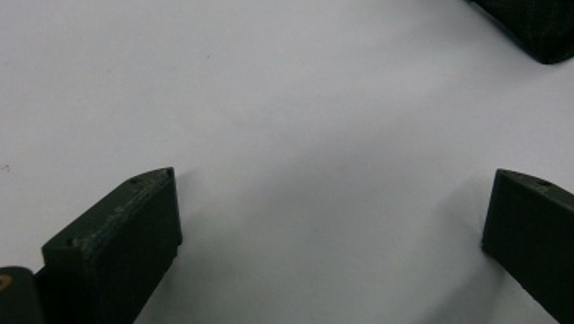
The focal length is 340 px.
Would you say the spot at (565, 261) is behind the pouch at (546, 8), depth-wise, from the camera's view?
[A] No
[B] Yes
[A]
